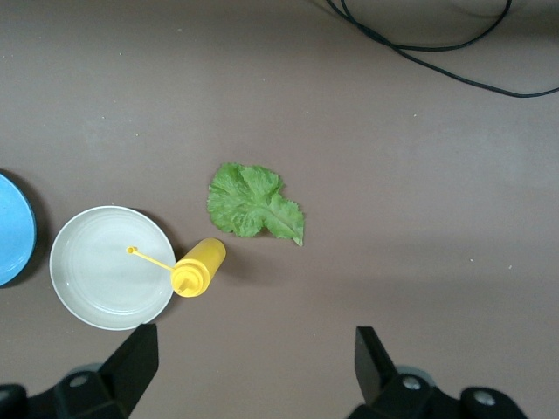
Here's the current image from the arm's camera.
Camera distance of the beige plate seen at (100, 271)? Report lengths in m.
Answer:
0.544
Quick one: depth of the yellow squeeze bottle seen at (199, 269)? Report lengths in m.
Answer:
0.406
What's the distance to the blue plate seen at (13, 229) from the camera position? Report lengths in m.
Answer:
0.528
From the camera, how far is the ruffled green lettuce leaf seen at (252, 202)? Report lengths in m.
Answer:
0.529
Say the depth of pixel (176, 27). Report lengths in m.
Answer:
0.505
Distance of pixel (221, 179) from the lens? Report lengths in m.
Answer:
0.526
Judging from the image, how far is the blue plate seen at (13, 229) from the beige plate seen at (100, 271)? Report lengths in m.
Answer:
0.147
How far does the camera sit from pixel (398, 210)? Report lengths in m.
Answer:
0.533
